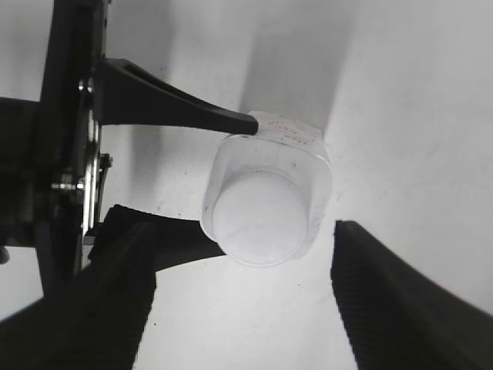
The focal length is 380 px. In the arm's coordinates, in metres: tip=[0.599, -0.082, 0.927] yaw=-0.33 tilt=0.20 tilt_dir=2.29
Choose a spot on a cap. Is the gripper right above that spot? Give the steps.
Cap: at (257, 218)
Where the gripper would land: (253, 220)
Error right in the image ≈ 0.001 m
Error up in the image ≈ 0.000 m
Image right, in the arm's axes = (cos(yaw), sin(yaw)) = (cos(-0.33), sin(-0.33)) = (0.946, -0.324)
Image up, in the arm's axes = (-sin(yaw), cos(yaw)) = (0.324, 0.946)
Move = error right × image right + error up × image up = 0.001 × (0.946, -0.324) + 0.000 × (0.324, 0.946) = (0.001, 0.000) m
Goal = tip + move = (0.599, -0.082) + (0.001, 0.000) = (0.600, -0.082) m
Distance to move = √(0.001² + 0.000²) = 0.001 m
Lined up (within 0.02 m)? 0.001 < 0.02, so yes
